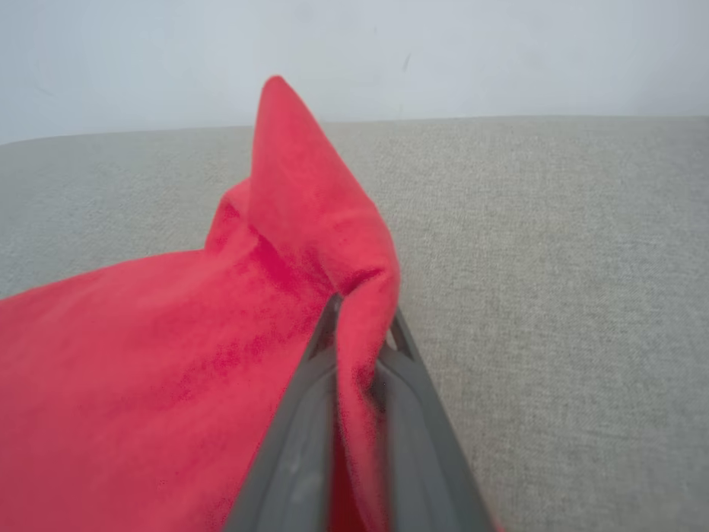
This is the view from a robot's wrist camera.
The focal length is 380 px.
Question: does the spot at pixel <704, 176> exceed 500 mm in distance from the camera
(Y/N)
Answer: N.

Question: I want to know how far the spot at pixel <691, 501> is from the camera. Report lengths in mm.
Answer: 103 mm.

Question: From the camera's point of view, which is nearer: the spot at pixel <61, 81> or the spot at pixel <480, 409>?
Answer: The spot at pixel <480, 409>.

